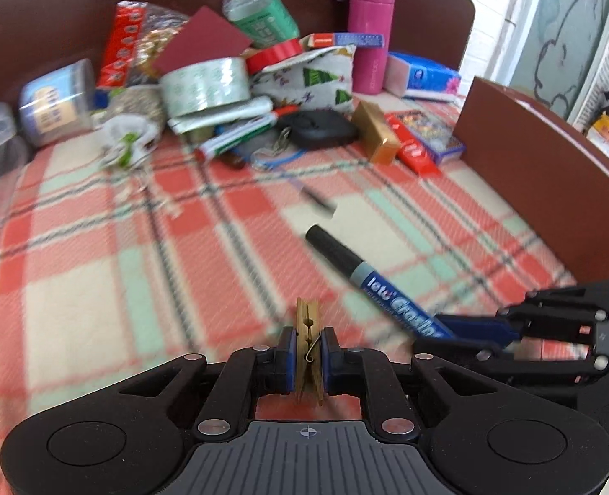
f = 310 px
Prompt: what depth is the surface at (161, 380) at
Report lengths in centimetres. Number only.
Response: 7.8

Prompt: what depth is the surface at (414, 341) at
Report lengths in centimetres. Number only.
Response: 16.4

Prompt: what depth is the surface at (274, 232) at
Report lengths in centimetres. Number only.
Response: 21.7

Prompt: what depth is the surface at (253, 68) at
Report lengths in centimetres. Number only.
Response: 28.7

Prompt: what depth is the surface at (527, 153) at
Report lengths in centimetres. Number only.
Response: 25.7

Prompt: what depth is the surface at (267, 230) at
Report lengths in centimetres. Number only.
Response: 21.8

